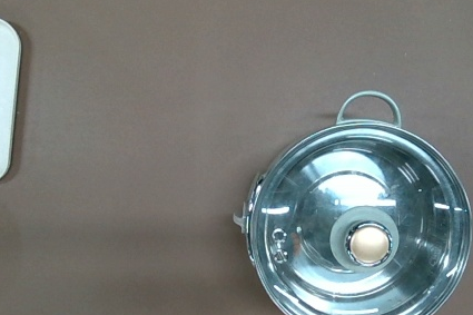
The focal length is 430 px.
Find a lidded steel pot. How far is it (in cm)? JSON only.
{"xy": [360, 234], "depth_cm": 42.9}
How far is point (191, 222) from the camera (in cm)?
60.0
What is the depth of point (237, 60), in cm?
57.9
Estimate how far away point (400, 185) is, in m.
0.56
